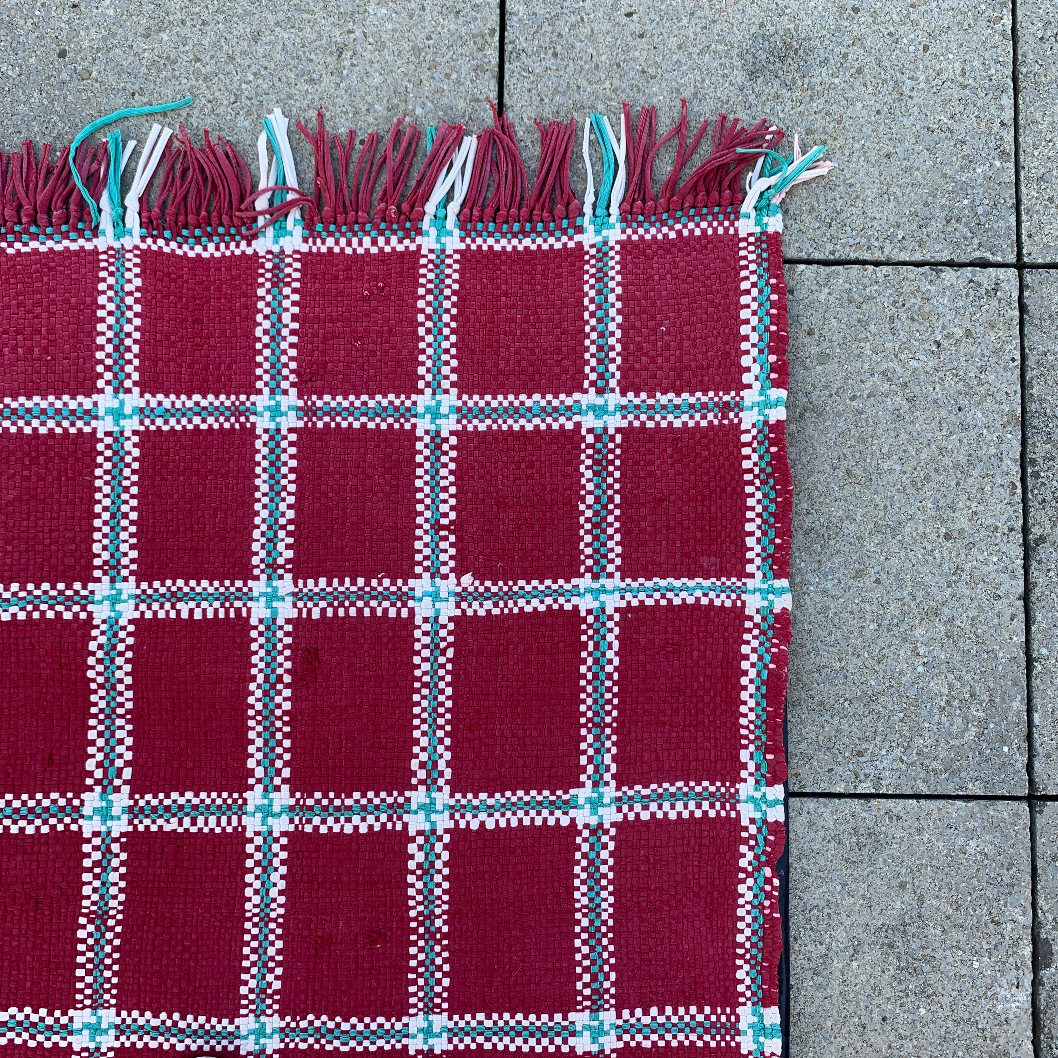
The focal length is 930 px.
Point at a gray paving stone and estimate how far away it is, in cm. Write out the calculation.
Pixel: (906, 532)
Opposite edges: (901, 270), (910, 790)
Apparent span = sqrt((910 - 901)^2 + (790 - 270)^2) = 520 px
Actual span ≈ 40.0 cm
Distance from the camera = focal length * actual span / apparent span = 930 * 40.0 / 520 = 71.5 cm
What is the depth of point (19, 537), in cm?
68.2
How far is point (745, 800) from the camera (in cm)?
69.0
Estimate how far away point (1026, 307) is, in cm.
71.7
